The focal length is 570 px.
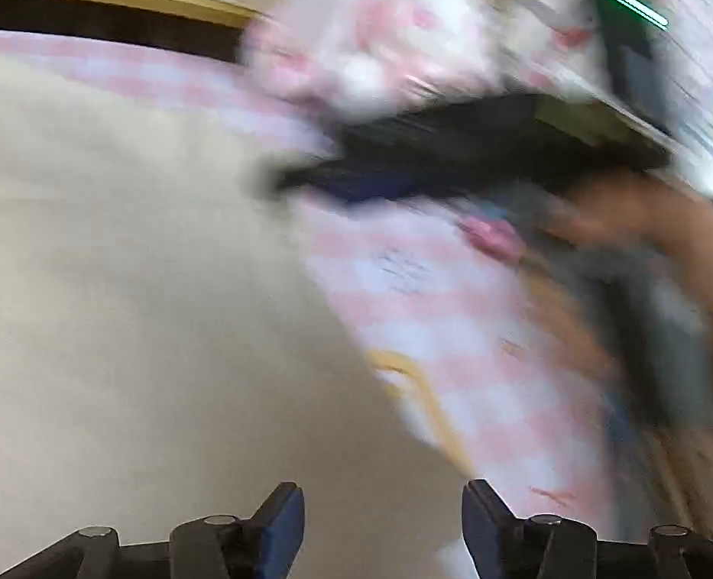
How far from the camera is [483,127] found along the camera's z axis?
198 mm

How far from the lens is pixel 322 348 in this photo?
11.92 inches

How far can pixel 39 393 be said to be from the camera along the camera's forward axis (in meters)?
0.202

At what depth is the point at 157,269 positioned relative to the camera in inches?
11.01

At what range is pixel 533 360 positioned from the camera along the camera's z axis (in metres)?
0.403

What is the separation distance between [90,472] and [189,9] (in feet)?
1.320

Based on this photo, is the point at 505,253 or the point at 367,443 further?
the point at 505,253

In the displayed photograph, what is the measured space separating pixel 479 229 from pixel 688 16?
1.008 metres

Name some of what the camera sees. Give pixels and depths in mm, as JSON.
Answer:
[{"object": "cream garment", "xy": [95, 289], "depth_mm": 250}]

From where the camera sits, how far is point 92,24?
0.416 metres

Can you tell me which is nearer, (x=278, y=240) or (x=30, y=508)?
(x=30, y=508)

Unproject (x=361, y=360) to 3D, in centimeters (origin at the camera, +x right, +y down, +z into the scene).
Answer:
(0.3, 3.9, 31.4)

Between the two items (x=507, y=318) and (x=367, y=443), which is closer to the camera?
(x=367, y=443)

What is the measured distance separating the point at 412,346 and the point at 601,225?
168 millimetres

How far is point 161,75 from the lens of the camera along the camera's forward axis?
40.9 cm

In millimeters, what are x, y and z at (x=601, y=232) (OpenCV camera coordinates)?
(91, -23, 197)

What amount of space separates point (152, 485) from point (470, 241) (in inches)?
13.38

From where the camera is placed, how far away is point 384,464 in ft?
0.894
